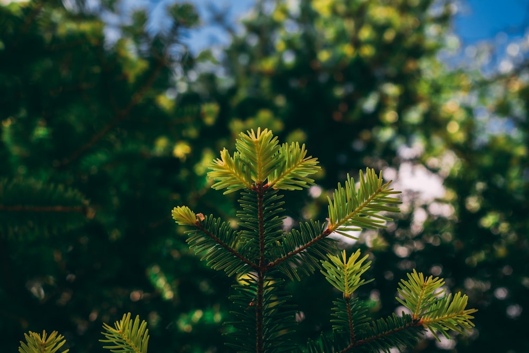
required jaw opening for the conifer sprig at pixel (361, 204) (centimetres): 4.6
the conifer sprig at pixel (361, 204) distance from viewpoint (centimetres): 29.2
